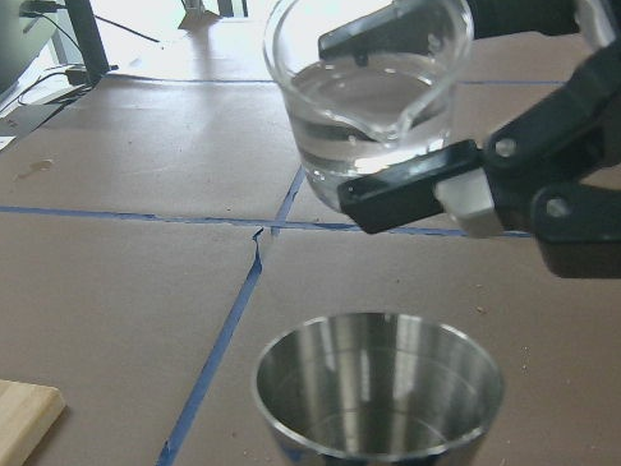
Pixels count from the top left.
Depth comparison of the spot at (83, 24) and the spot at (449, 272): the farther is the spot at (83, 24).
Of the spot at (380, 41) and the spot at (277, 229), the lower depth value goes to the spot at (380, 41).
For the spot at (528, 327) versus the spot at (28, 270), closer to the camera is the spot at (528, 327).
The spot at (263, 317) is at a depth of 469 millimetres.
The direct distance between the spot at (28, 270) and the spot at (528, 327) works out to 436 millimetres.
